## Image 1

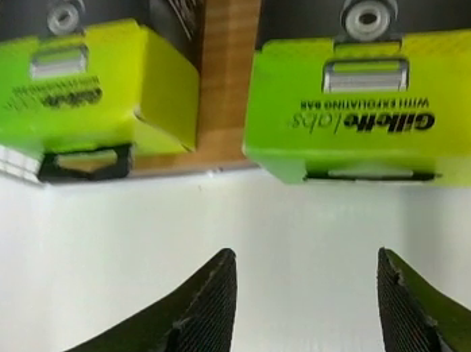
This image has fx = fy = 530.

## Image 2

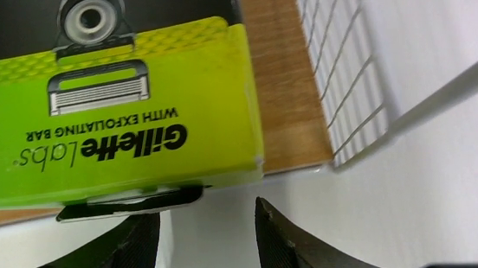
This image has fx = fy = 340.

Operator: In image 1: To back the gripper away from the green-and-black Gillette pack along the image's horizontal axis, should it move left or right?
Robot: left
